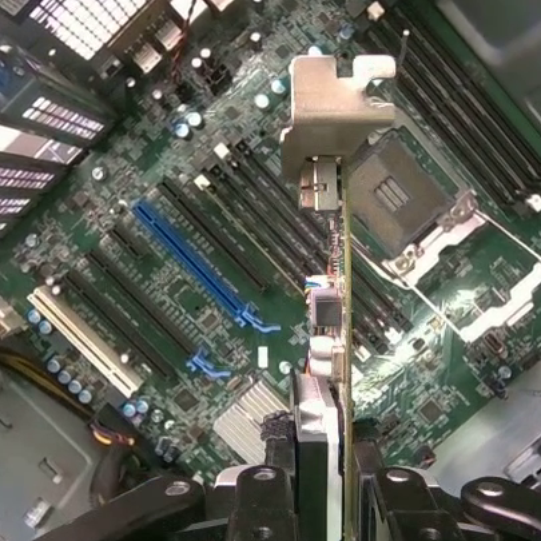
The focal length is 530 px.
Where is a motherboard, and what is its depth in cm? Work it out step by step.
Position in the image: (159, 273)
Opposite edges: (131, 418), (484, 71)
Size in pixels = sqrt((484 - 131)^2 + (418 - 71)^2) = 495 px
Real size ≈ 30.4 cm
Depth = focal length * real size / size in pixels = 530 * 30.4 / 495 = 32.5 cm
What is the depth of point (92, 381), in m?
0.332
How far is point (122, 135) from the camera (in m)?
0.314
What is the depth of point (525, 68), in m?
0.284
